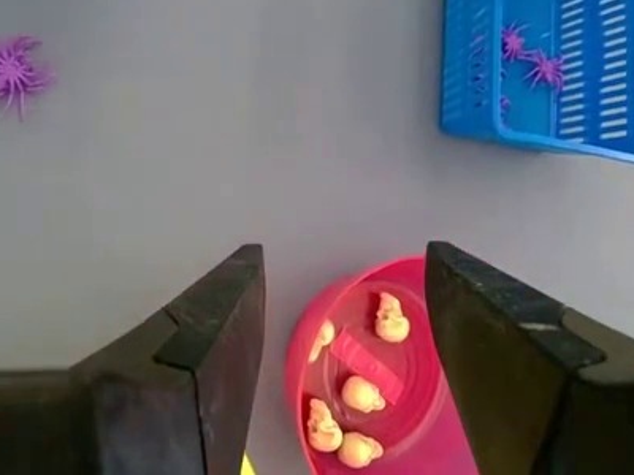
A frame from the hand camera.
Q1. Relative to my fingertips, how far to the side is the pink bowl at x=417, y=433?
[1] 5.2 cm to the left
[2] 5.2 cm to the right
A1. 2

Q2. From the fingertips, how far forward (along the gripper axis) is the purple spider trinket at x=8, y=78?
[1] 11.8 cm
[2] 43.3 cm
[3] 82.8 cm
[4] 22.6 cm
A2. 1

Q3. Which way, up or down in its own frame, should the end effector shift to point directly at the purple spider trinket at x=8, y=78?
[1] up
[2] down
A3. 1

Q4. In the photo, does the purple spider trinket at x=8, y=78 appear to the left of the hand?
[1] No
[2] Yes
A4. 2

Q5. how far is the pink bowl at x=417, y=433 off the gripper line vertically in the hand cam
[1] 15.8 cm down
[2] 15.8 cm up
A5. 1

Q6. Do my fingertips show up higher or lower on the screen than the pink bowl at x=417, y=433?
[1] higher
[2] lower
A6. 1

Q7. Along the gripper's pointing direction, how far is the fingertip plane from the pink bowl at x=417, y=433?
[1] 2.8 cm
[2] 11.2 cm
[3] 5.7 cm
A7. 2

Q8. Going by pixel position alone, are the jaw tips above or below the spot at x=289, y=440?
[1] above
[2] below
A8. 1

